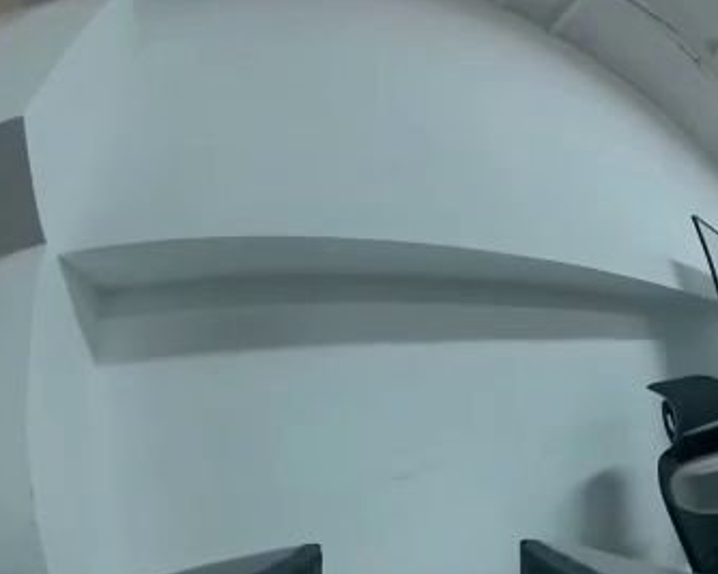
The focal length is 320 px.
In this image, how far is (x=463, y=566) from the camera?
19.63 inches

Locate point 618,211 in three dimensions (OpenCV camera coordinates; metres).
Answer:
(0.846, -0.313, 0.921)

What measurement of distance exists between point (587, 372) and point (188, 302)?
1.056 metres

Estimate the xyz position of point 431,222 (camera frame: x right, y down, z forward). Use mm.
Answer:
(139, -132, 655)

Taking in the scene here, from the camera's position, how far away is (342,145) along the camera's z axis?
69.4cm

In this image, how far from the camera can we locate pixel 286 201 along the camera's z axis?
23.67 inches

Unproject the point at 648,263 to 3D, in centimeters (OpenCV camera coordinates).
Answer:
(94.8, -14.6, 86.1)

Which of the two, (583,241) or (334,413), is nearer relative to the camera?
(334,413)

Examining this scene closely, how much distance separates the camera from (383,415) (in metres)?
0.624

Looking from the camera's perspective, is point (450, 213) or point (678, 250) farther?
point (678, 250)

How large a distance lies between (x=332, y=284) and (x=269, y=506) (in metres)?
0.468

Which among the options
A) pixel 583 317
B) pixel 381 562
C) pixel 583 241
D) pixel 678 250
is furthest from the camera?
pixel 678 250

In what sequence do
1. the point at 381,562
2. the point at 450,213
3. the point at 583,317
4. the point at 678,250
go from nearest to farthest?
the point at 381,562
the point at 450,213
the point at 583,317
the point at 678,250

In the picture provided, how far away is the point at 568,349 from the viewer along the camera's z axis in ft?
2.655

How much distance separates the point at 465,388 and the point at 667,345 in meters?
1.047

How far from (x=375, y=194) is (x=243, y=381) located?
1.431 feet

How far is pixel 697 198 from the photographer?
140.1 cm

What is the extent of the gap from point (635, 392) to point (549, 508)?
56.1cm

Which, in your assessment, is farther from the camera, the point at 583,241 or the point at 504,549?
the point at 583,241

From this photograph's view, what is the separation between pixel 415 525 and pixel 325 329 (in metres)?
0.454

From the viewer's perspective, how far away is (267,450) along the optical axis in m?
0.555

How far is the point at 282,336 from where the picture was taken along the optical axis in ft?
2.159

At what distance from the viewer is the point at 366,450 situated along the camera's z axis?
0.586 m
